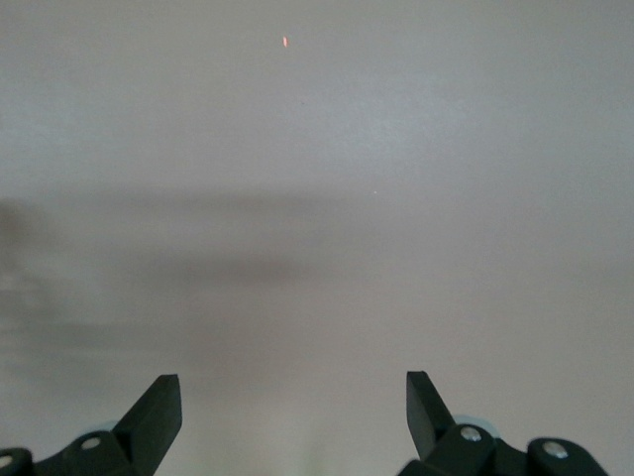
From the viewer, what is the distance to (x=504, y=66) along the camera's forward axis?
504mm

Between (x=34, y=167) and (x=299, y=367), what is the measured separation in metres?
0.481

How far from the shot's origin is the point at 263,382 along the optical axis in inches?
23.69

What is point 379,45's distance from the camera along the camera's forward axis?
0.499m

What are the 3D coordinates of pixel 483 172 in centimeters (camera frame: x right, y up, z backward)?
(22.9, 9.4, -53.3)

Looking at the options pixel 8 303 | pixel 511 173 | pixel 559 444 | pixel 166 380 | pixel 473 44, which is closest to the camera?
pixel 559 444

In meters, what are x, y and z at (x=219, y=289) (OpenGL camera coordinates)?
(-0.148, -0.073, -0.569)

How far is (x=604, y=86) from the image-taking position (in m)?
0.508

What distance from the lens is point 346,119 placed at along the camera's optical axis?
0.519m

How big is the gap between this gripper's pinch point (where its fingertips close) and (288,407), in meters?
0.495

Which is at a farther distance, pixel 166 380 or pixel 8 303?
pixel 8 303

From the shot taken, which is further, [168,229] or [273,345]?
[273,345]

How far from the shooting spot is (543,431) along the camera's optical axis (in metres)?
0.619

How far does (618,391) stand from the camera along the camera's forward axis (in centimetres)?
60.3

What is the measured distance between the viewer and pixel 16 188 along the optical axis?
1.768 ft

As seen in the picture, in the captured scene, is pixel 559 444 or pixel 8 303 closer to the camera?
pixel 559 444

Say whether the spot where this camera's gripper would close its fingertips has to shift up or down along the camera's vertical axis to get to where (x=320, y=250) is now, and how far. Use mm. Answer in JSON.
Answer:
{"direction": "up", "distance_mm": 44}

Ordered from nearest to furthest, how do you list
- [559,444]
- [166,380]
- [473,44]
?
[559,444]
[166,380]
[473,44]

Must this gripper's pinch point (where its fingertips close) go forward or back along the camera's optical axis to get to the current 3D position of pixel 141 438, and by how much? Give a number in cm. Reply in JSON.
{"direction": "back", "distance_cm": 4.7}

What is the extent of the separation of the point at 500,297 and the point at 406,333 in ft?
0.493

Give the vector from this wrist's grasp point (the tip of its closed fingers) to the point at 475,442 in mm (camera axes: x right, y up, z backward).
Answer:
(52, 7, 64)

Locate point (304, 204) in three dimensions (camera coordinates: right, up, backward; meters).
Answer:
(-0.021, 0.049, -0.543)

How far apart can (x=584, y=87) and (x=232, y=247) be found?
53.0 cm

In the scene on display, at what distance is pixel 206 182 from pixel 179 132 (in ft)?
0.250

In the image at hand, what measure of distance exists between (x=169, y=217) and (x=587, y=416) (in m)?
0.723

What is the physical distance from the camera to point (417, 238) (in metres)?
0.553

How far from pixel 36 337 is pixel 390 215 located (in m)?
0.572
